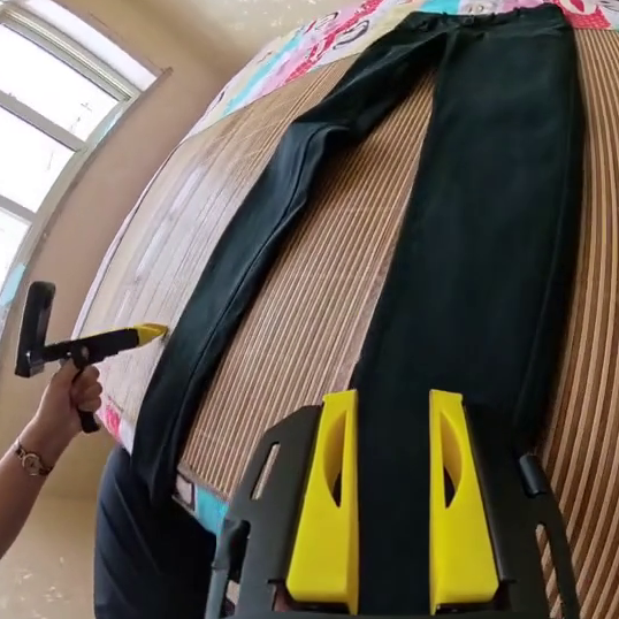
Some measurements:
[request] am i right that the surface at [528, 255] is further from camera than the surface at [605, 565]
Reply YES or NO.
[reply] YES
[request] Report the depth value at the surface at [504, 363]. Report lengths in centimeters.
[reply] 14.5
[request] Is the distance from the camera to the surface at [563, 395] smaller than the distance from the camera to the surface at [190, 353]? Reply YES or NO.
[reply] YES
